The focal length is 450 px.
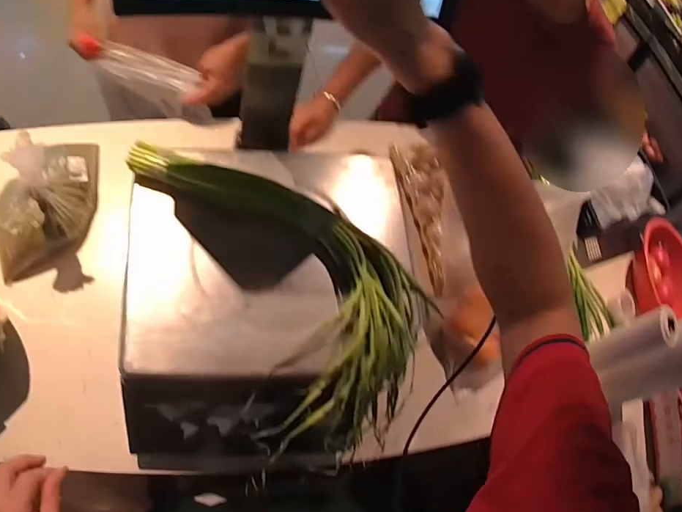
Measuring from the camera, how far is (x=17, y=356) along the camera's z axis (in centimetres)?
51.2

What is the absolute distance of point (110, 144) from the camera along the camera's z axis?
0.694m

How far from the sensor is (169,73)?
73.3 centimetres

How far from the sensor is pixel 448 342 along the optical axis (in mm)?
704

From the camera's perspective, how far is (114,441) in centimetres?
52.7

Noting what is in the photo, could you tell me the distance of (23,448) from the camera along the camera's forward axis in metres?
0.478

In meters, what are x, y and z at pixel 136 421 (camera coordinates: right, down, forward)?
(-0.232, 0.201, 0.470)

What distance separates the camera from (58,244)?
572 millimetres

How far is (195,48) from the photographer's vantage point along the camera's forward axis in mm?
744

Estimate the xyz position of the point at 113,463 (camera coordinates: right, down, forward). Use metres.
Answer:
(-0.295, 0.293, 0.517)

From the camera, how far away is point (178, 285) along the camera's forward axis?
0.476 meters
